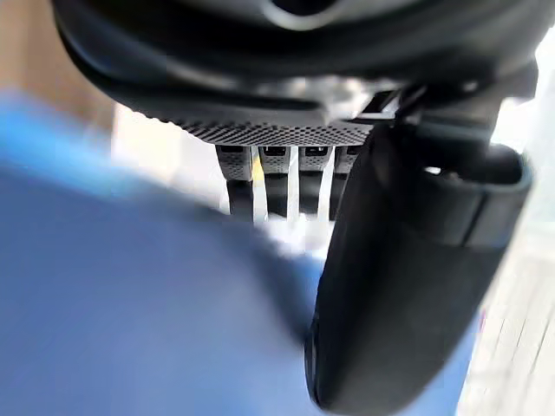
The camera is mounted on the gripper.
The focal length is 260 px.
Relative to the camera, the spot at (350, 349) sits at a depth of 61 millimetres.
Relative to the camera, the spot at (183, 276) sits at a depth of 102 millimetres.
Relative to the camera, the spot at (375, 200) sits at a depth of 50 millimetres.
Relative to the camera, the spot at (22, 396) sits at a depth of 76 millimetres.
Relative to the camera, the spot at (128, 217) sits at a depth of 101 millimetres.
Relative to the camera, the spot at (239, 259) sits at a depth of 114 millimetres.
